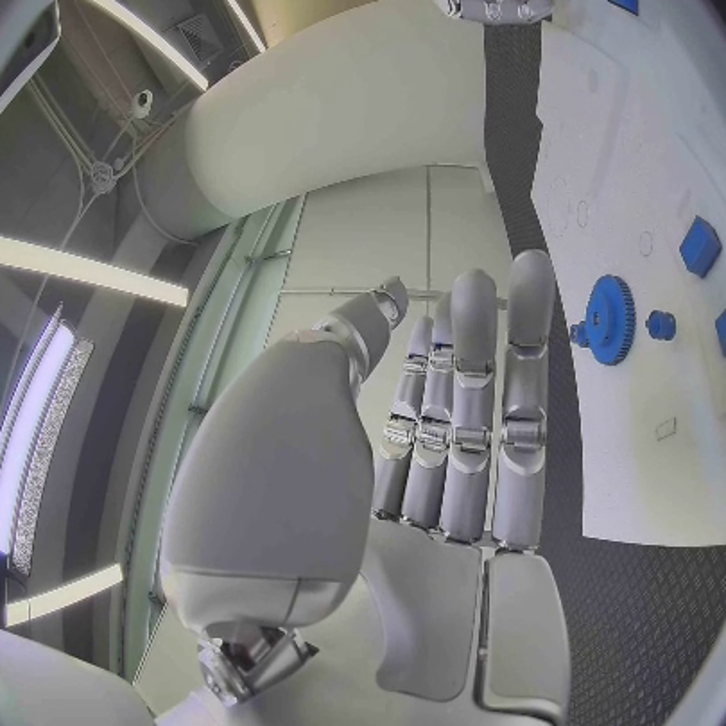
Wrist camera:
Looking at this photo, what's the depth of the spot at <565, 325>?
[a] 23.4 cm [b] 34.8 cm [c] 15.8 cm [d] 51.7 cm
[a] 23.4 cm
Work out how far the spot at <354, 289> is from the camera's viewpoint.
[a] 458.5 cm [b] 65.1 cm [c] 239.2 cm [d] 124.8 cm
[d] 124.8 cm
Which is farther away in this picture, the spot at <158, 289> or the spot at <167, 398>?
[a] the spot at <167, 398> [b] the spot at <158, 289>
[a] the spot at <167, 398>
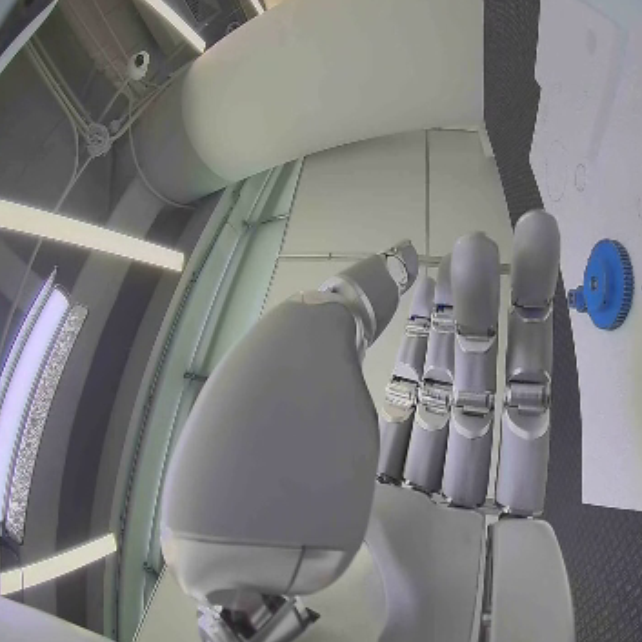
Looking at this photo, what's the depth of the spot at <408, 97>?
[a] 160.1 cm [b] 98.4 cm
[b] 98.4 cm
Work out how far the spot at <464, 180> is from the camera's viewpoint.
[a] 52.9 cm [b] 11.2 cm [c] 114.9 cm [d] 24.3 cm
[c] 114.9 cm
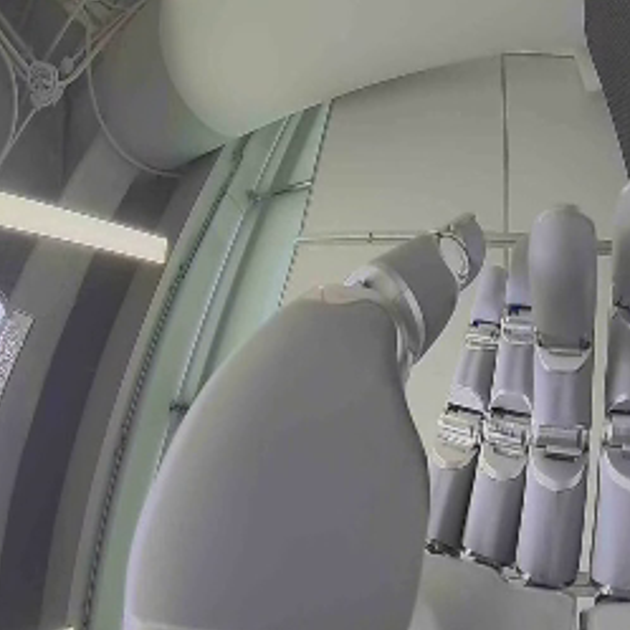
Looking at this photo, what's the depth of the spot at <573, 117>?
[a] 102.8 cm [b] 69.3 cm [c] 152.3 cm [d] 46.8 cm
[a] 102.8 cm
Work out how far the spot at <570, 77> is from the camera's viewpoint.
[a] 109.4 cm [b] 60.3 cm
[a] 109.4 cm
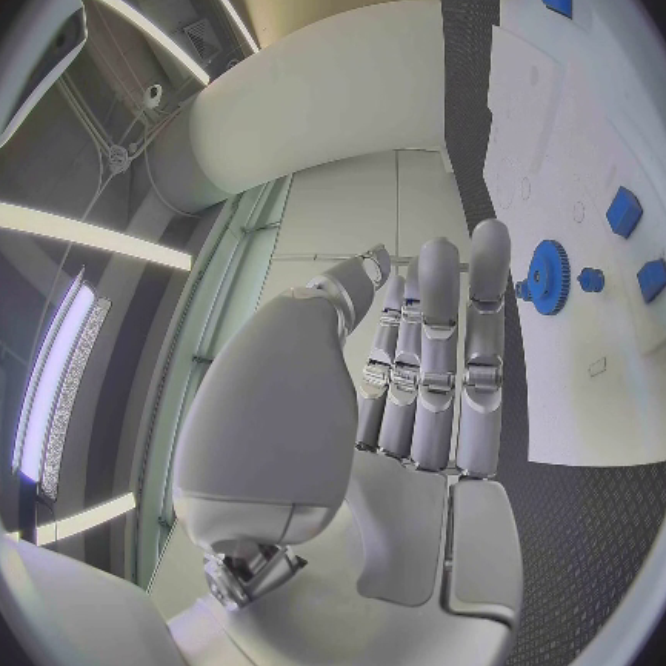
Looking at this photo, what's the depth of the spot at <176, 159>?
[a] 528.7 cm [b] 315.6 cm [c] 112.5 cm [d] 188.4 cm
[c] 112.5 cm
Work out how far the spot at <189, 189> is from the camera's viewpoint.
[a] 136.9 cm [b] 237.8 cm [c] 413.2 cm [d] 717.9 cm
[a] 136.9 cm
